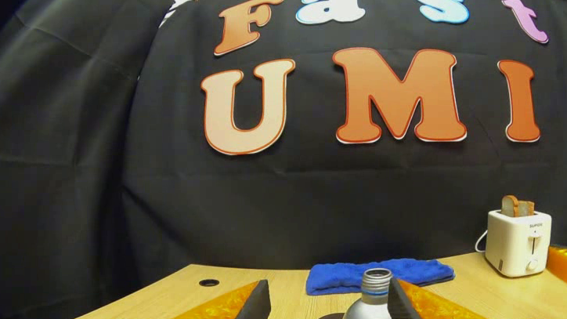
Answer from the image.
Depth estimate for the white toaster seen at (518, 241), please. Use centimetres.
35.2 cm
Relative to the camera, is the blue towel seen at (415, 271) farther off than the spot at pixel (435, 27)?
no
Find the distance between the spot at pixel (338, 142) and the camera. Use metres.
0.656 m
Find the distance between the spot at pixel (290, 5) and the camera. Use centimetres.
74.5 cm
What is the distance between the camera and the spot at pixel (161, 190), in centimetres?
75.8 cm
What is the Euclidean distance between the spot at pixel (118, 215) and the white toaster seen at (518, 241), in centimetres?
121.1 cm
